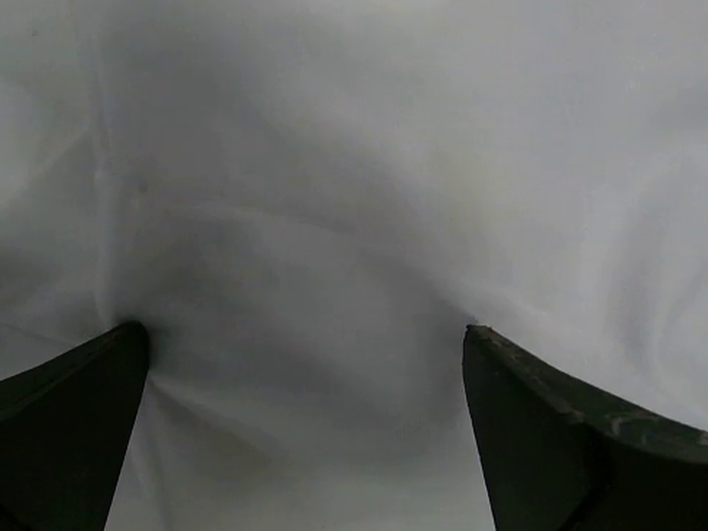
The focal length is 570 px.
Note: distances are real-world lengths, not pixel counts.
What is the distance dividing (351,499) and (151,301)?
3.55 inches

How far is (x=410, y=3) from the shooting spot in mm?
126

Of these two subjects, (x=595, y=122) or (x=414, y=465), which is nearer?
(x=595, y=122)

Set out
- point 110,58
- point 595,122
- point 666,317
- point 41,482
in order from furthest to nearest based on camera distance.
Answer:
1. point 666,317
2. point 595,122
3. point 110,58
4. point 41,482

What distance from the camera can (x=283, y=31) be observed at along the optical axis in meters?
0.12

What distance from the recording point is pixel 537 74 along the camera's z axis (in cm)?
13.6

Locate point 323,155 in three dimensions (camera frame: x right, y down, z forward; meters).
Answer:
(-0.007, -0.026, 0.136)

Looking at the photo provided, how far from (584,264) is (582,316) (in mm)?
16

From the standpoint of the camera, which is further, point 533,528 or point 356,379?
point 356,379

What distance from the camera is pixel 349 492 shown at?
0.18 metres

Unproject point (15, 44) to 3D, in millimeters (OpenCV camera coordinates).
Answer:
(-72, -47, 117)

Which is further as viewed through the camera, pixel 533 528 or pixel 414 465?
pixel 414 465

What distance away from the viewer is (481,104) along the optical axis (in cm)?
13.7

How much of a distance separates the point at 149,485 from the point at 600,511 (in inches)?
5.31

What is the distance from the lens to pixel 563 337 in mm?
167

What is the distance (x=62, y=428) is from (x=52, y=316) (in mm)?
51

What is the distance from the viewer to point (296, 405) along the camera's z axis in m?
0.16

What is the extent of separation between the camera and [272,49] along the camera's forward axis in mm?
125

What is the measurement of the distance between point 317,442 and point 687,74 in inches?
5.41

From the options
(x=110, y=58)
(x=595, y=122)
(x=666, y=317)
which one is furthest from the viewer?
(x=666, y=317)

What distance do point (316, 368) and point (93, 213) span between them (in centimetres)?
7.1

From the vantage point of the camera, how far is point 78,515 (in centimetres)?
10.6

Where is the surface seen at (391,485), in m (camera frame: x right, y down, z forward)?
(0.012, 0.070, 0.180)
